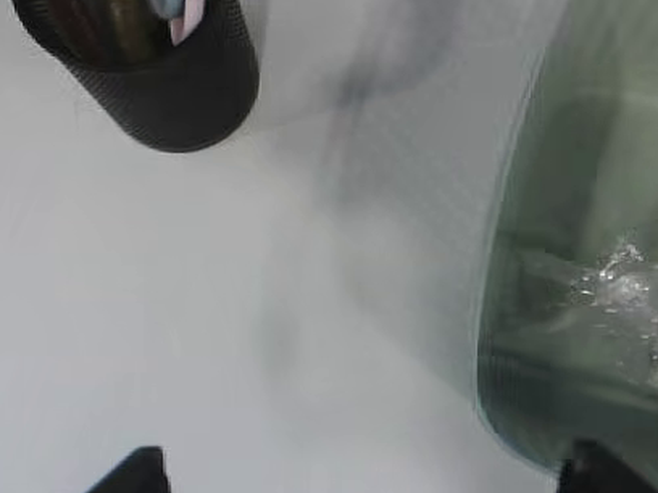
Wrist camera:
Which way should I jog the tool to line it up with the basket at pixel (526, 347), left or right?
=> Right
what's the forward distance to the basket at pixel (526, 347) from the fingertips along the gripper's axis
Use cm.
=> 23 centimetres
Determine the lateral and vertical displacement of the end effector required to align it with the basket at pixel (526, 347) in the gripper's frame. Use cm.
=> Right 8 centimetres and down 10 centimetres
